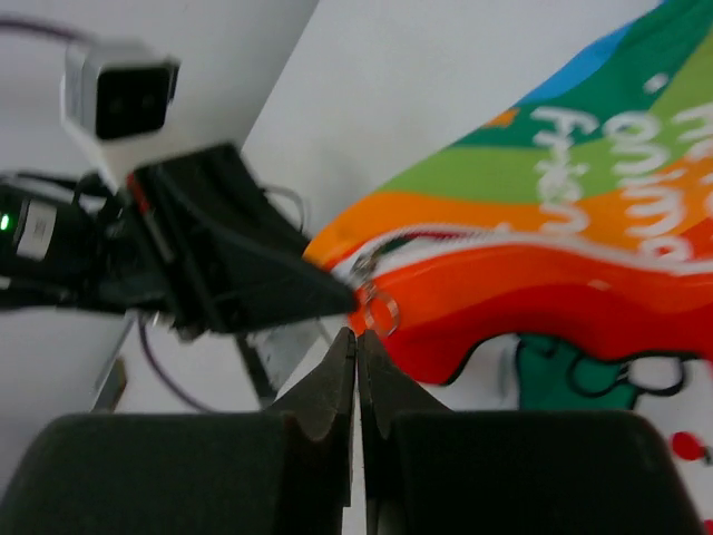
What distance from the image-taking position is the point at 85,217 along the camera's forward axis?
0.252 m

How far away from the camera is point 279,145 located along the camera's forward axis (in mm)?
586

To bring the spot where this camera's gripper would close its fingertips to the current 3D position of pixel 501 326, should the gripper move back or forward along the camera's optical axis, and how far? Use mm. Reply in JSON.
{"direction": "forward", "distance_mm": 64}

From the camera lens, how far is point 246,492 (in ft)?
0.100

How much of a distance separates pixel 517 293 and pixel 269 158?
47.0cm

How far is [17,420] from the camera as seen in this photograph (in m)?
0.902

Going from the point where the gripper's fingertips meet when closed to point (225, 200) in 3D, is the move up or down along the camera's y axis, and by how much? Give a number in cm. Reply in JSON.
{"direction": "up", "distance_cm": 6.0}

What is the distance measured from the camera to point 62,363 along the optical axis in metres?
0.858

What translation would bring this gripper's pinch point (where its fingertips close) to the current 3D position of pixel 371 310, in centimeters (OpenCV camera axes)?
(0.7, -0.4, 6.6)

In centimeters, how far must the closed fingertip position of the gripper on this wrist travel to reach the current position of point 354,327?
7.1

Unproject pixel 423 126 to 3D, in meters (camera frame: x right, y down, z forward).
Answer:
(0.057, -0.132, 0.402)

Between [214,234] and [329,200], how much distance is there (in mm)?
271

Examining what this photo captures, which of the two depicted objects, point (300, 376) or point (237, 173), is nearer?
point (237, 173)

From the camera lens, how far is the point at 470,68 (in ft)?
1.236

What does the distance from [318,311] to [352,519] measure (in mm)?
130

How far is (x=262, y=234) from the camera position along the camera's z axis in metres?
0.223

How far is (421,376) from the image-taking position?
0.223 metres

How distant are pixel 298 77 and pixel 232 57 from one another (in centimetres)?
13.6

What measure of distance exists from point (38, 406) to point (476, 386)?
98.2 centimetres

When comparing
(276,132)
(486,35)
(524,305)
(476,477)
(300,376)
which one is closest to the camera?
(476,477)

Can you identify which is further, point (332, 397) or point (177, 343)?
point (177, 343)

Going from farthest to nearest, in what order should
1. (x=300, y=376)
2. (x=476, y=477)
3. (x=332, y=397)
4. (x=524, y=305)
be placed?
(x=300, y=376) > (x=524, y=305) > (x=332, y=397) > (x=476, y=477)

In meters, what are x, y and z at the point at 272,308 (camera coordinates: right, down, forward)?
(-0.047, 0.020, 0.229)

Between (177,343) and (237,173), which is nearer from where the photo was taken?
(237,173)

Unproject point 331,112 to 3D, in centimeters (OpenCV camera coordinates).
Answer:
(-3.6, -18.6, 51.5)

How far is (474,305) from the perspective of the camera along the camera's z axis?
0.207m

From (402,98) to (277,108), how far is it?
0.246 metres
